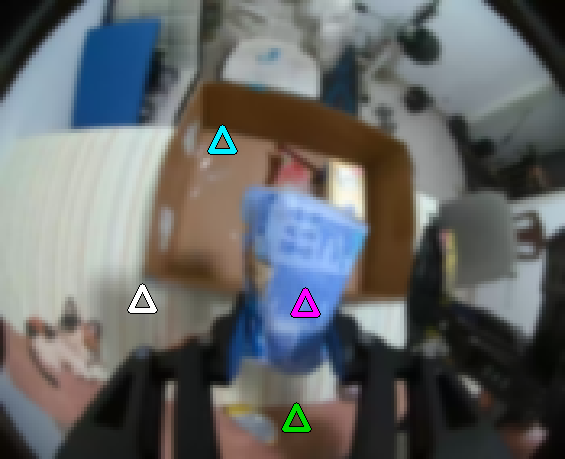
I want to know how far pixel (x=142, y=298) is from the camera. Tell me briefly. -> That's 26.7 cm.
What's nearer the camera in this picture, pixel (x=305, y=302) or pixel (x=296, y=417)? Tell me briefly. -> The closer one is pixel (x=305, y=302).
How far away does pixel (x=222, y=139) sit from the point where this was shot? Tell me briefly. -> Estimated at 31.3 cm.
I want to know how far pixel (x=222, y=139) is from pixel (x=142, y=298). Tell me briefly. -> 27.6 cm or so.
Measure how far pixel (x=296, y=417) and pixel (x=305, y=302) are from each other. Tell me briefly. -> Best guess: 39.1 cm.
